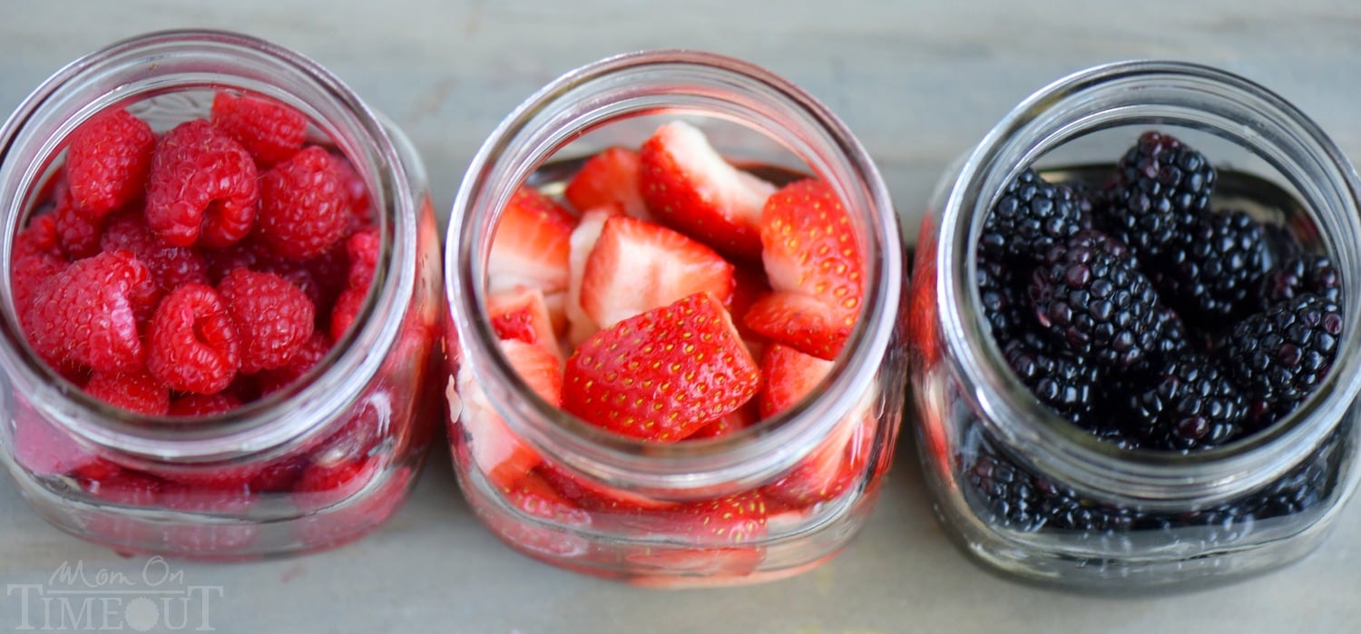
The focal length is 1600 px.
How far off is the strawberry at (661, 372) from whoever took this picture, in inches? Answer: 10.6 inches
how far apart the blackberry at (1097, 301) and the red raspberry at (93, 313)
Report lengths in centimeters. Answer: 16.8 centimeters
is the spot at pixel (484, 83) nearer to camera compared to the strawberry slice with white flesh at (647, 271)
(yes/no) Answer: no
